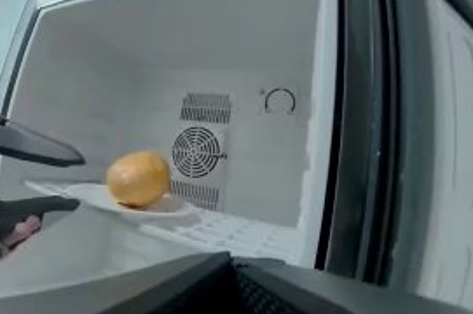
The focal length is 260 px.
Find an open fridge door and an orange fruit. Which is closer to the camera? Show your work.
Open fridge door: at (367, 84), depth ≈ 12.3 cm
Orange fruit: at (137, 180), depth ≈ 26.3 cm
Compare the depths: 12.3 < 26.3
Answer: open fridge door
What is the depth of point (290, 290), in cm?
7.5
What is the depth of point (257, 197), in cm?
36.7
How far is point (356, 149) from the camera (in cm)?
12.2
